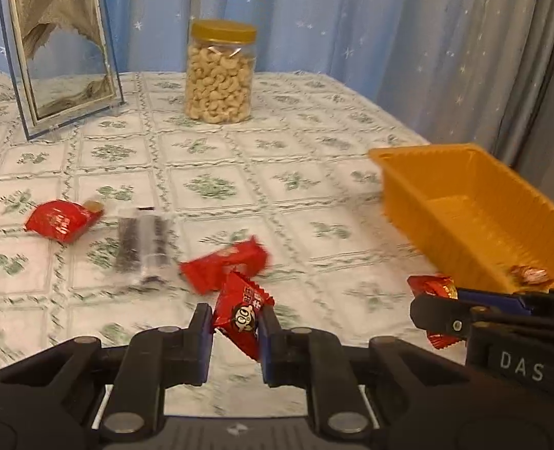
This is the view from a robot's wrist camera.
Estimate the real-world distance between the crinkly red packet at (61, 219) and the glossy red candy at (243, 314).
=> approximately 20.8 cm
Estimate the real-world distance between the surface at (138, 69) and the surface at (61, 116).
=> approximately 31.7 cm
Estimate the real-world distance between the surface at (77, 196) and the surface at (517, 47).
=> approximately 135.4 cm
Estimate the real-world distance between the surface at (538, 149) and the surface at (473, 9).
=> approximately 52.3 cm
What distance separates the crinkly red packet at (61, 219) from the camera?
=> approximately 27.4 cm
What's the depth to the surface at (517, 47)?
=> approximately 101.4 cm
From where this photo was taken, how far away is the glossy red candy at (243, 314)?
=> approximately 14.6 cm
